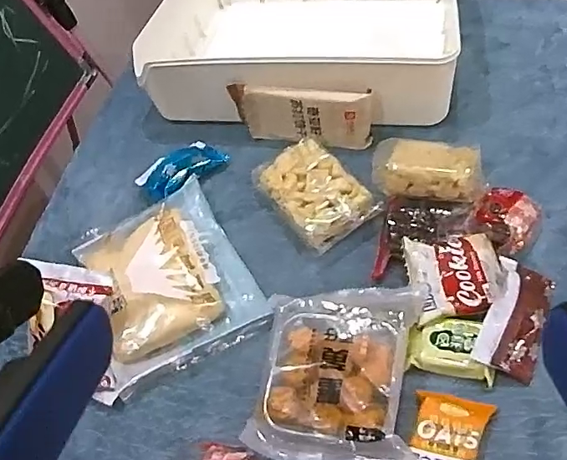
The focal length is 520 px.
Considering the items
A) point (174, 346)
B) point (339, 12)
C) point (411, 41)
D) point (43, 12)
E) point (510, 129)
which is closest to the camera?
point (174, 346)

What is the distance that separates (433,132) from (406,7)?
219mm

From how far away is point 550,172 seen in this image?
0.400m

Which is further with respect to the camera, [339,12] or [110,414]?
[339,12]

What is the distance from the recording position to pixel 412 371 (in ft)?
1.108

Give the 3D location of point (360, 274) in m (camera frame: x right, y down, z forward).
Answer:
(0.059, 0.035, 0.390)

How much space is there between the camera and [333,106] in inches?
16.92

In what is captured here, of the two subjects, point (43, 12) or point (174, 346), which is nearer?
point (174, 346)

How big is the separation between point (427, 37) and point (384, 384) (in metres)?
0.402

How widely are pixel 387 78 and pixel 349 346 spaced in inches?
8.87

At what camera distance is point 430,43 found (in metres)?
0.525

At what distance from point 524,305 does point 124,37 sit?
1.425m

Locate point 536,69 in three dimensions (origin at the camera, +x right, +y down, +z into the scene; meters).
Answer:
(0.265, -0.163, 0.471)

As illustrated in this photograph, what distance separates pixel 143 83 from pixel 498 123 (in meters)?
0.347

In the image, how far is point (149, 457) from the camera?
1.106 feet

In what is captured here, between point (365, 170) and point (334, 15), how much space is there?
25.6cm

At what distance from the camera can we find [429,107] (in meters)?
0.432

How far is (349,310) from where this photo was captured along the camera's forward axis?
1.102 ft

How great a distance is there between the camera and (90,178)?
507 millimetres

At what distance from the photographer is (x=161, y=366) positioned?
36.3cm

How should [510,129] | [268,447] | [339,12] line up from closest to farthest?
[268,447] → [510,129] → [339,12]

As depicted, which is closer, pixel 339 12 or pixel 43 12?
pixel 339 12

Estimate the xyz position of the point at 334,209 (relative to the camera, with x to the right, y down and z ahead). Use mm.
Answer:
(39, -15, 395)
